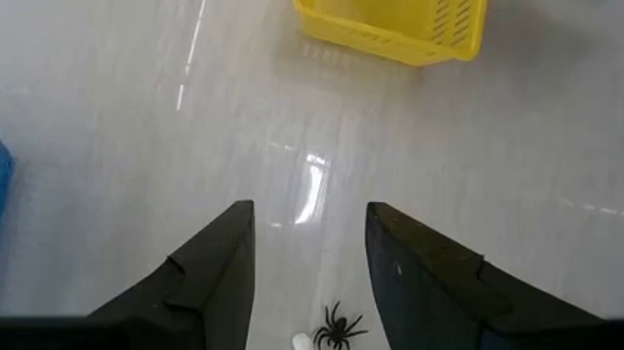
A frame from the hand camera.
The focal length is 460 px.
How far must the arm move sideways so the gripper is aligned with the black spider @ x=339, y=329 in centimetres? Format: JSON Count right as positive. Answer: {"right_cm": 3.2}
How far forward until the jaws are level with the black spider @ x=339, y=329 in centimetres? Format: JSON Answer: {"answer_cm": 13.2}
